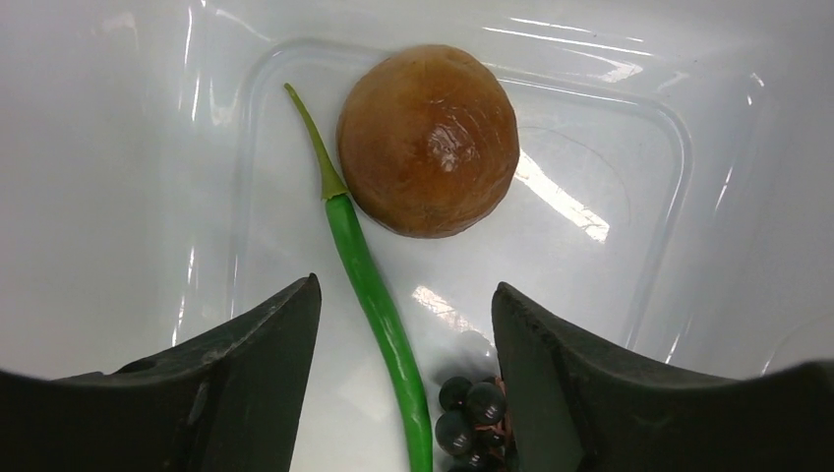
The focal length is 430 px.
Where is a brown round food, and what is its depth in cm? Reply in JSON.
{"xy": [427, 132], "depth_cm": 15.3}
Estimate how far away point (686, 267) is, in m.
0.20
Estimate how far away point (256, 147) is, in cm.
18.8
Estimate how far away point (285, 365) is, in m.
0.11
